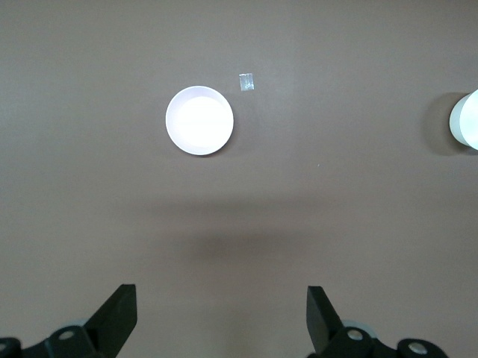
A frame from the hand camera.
How much is the width of the white bowl at column 199, row 121? Give it in inches. Digits only.
4.8
Report the depth value at the white bowl at column 199, row 121. Give it in inches. Digits only.
21.4
